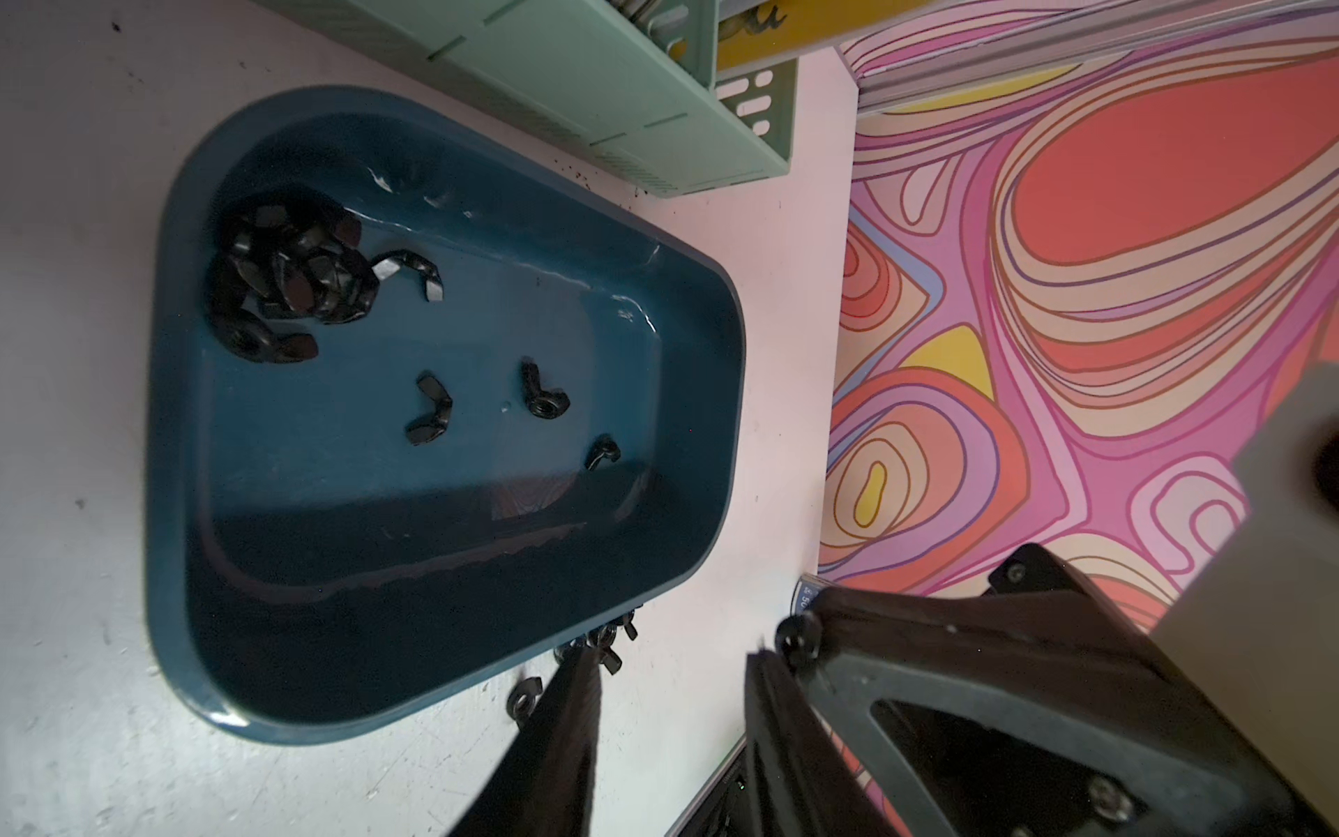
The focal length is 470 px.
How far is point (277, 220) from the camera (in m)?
0.144
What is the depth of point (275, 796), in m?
0.172
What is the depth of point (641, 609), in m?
0.339
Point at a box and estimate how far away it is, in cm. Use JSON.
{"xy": [175, 448], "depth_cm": 9.6}
